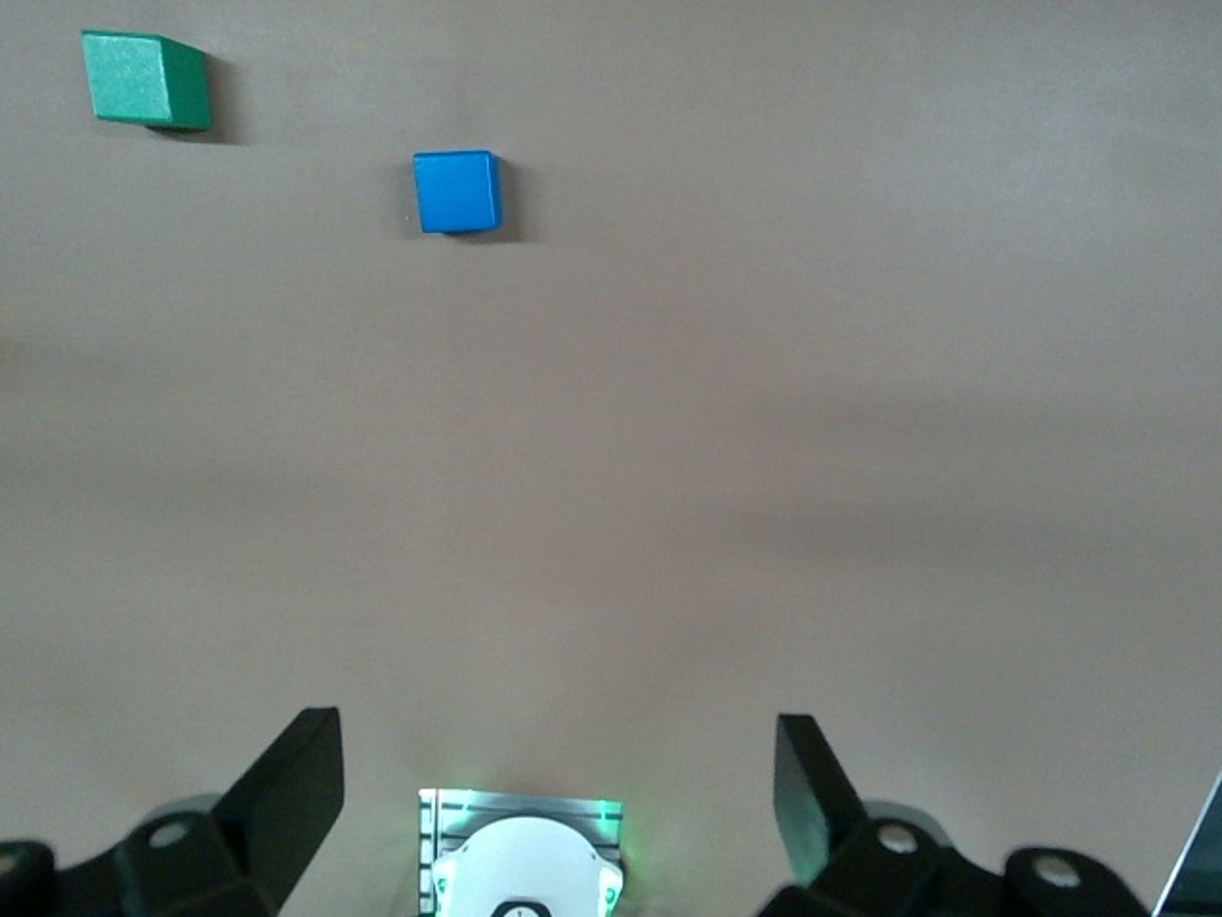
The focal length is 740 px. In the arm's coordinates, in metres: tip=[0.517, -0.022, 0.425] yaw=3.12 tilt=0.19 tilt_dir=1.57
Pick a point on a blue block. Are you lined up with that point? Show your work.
Blue block: at (455, 180)
Where the gripper would land: (592, 369)
Gap right in the image ≈ -0.086 m
Gap up in the image ≈ 0.136 m
Image right, in the arm's axes = (cos(yaw), sin(yaw)) = (cos(3.12), sin(3.12)) = (-1.000, 0.022)
Image up, in the arm's axes = (-sin(yaw), cos(yaw)) = (-0.022, -1.000)
Move = gap right * image right + gap up * image up = -0.086 * (-1.000, 0.022) + 0.136 * (-0.022, -1.000) = (0.083, -0.138) m
Goal = tip + move = (0.517, -0.022) + (0.083, -0.138) = (0.600, -0.160) m
Length of the move = sqrt(0.083^2 + (-0.138)^2) = 0.161 m
Lined up (within 0.02 m)? 0.161 >= 0.02, so no
